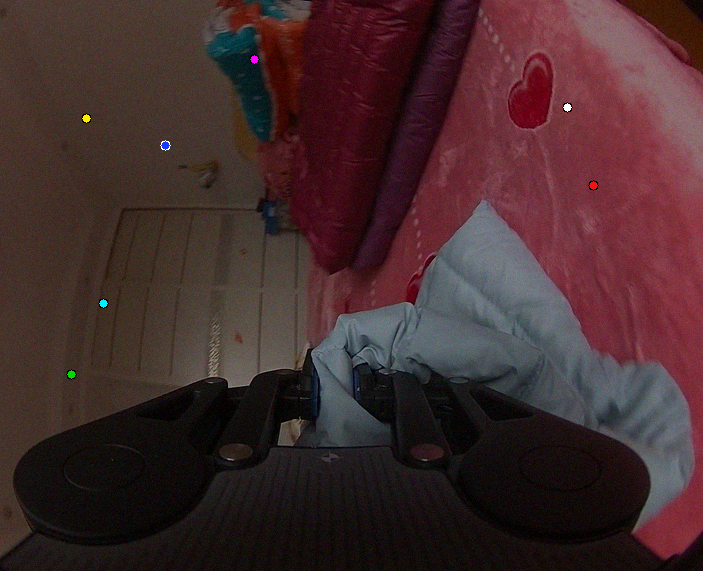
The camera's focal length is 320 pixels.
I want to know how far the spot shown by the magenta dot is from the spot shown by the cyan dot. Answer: 2.46 metres
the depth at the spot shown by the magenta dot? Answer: Close to 0.93 metres.
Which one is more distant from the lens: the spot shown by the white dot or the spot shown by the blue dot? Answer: The spot shown by the blue dot.
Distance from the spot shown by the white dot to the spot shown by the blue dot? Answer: I'd say 2.52 metres.
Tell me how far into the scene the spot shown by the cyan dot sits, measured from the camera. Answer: 2.37 metres.
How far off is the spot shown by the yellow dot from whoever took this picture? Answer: Looks like 1.65 metres.
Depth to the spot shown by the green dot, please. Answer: I'd estimate 2.00 metres.
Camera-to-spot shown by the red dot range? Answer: About 0.14 metres from the camera.
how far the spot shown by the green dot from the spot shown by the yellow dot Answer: Around 2.01 metres.
